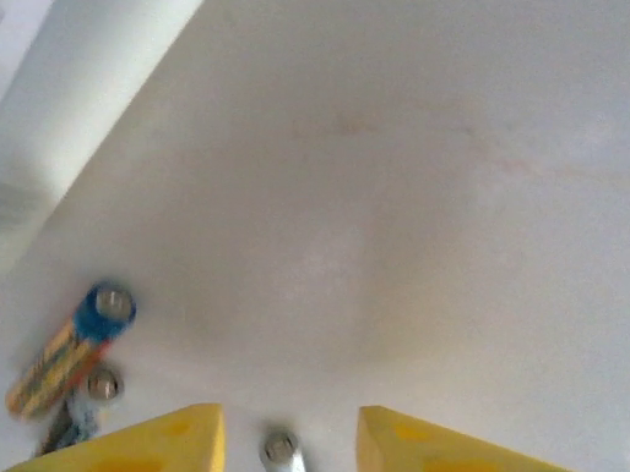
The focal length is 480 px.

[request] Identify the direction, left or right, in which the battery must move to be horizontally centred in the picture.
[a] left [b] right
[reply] b
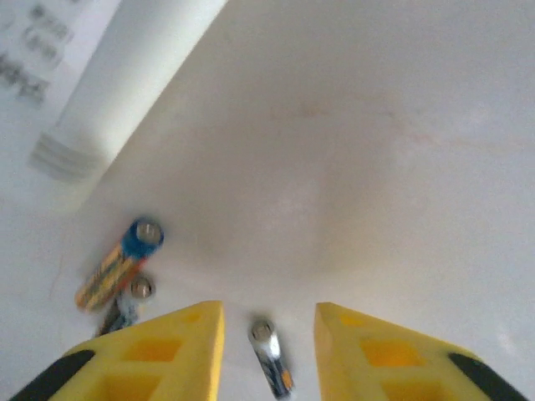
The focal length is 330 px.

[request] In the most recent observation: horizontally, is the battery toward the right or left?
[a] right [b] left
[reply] b
